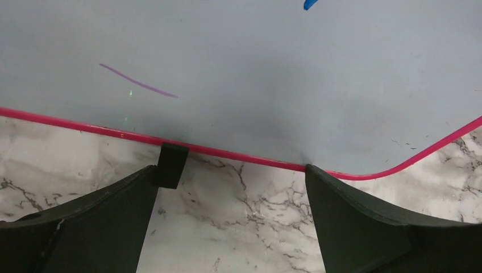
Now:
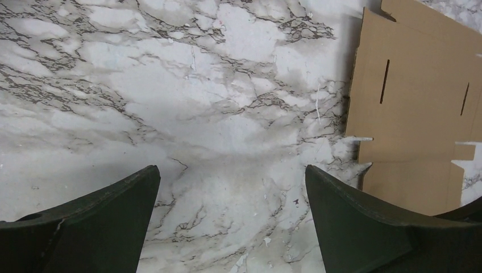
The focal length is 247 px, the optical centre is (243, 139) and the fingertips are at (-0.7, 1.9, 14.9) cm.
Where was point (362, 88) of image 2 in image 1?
out of view
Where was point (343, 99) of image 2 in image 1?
out of view
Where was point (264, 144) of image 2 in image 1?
[436, 176]
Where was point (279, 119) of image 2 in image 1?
[455, 159]
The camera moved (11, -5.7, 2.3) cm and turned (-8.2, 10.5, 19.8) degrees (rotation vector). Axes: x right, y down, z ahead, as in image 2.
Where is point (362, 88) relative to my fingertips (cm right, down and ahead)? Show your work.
Match in image 1: out of view, so can't triangulate
Depth ≈ 25.7 cm
Right of the camera = (x − centre x) × depth / focal length = (362 − 243) × 25.7 / 247 = 12.4 cm
Down from the camera = (y − centre y) × depth / focal length = (88 − 139) × 25.7 / 247 = -5.3 cm
Offset = (right, down, depth) − fingertips = (12.4, -5.3, 25.7) − (-0.7, 1.9, 14.9) = (13.1, -7.2, 10.8) cm
Would closing now pinch that exact spot? no
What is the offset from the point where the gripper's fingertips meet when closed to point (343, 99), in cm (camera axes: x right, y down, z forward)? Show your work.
Match in image 1: out of view, so can't triangulate
Depth ≈ 26.0 cm
Right of the camera = (x − centre x) × depth / focal length = (343 − 243) × 26.0 / 247 = 10.5 cm
Down from the camera = (y − centre y) × depth / focal length = (99 − 139) × 26.0 / 247 = -4.2 cm
Offset = (right, down, depth) − fingertips = (10.5, -4.2, 26.0) − (-0.7, 1.9, 14.9) = (11.2, -6.1, 11.1) cm
Would closing now pinch that exact spot? no
